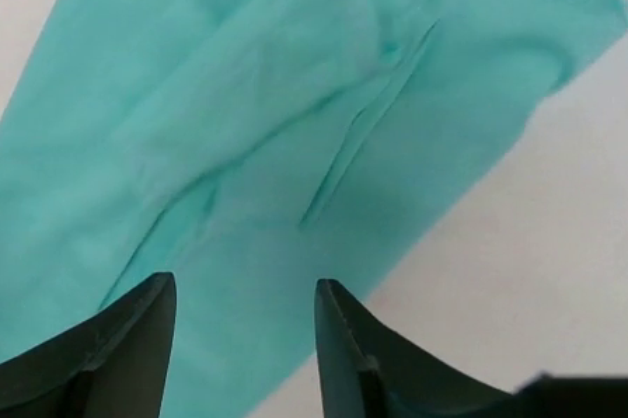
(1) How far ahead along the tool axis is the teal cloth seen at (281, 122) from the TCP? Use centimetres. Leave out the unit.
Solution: 14.3
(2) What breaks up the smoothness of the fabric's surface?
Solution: creases and folds
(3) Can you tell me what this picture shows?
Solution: A rumpled teal cloth lies on a pale surface, with two dark gripper fingers reaching in from the bottom of the view.
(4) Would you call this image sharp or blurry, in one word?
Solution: Blurry
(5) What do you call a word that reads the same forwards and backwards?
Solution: a palindrome
